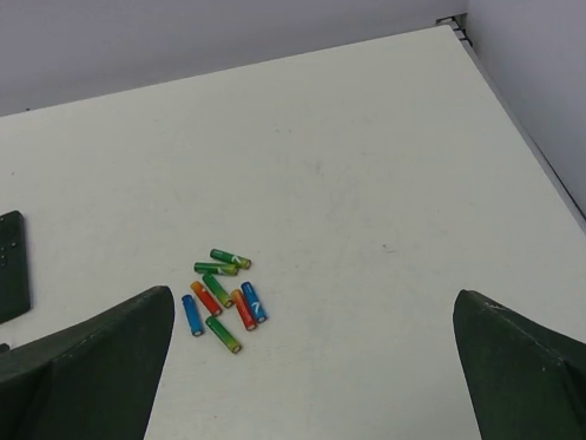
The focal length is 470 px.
[request] depth of pixel x=387, y=71
(Unit: centimetres)
[reply] about 62.5 cm
[request] For this image, determine the depth of pixel x=192, y=245. (Unit: centimetres)
[reply] about 48.9 cm
[request] Please report the distance between the lens and pixel x=384, y=126. (Unit: centimetres)
[reply] about 55.5 cm
[request] Could you work out the distance between pixel x=28, y=404 and pixel x=426, y=408? (Unit: centimetres)
[reply] about 32.5 cm
[request] So how far away from us is pixel x=98, y=122 in this picture? (Unit: centimetres)
[reply] about 66.3 cm
[request] pixel x=426, y=408 further from lens than pixel x=550, y=375
True or false?
[reply] true
[request] Is pixel x=28, y=404 less than 3.4 cm from the camera? True or false?
[reply] false
